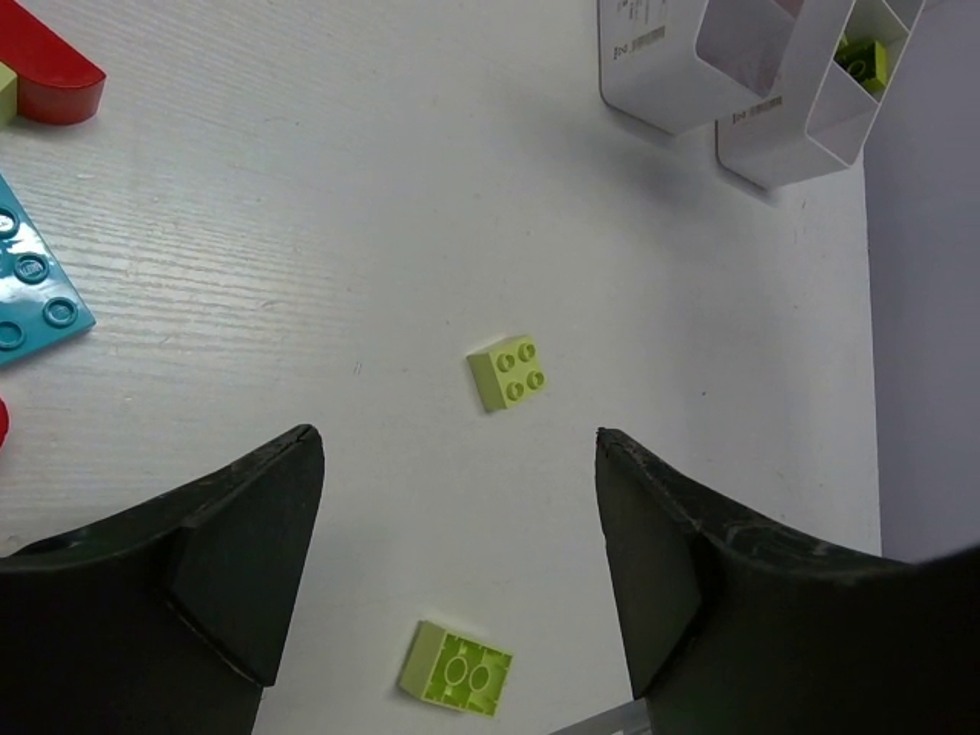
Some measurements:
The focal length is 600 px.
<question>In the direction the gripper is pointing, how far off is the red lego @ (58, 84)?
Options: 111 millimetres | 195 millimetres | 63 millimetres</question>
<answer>111 millimetres</answer>
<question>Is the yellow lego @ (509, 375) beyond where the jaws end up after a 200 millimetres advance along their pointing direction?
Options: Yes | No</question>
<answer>No</answer>
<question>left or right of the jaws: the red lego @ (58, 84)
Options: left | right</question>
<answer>left</answer>
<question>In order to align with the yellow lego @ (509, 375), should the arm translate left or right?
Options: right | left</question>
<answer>right</answer>
